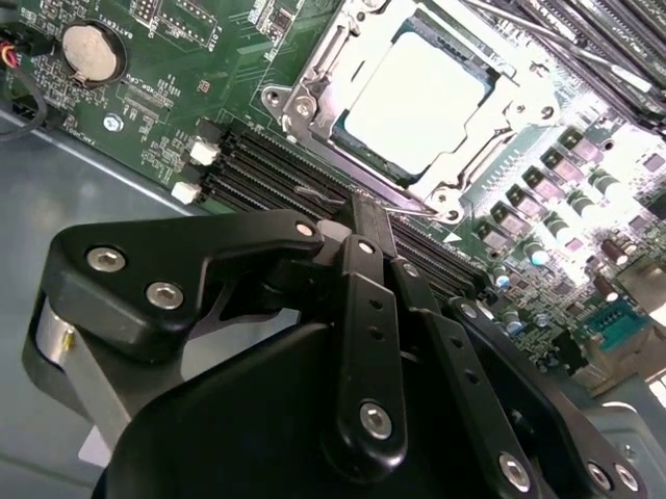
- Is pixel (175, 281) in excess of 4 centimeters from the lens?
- Yes
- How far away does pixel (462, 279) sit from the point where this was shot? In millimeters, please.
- Approximately 210 millimeters.
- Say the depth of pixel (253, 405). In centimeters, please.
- Its depth is about 6.5 centimeters.
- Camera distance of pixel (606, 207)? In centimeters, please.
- It's roughly 18.7 centimeters from the lens.
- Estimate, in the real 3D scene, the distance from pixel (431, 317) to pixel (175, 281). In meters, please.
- Somewhere around 0.059 meters.
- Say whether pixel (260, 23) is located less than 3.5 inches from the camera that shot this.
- No
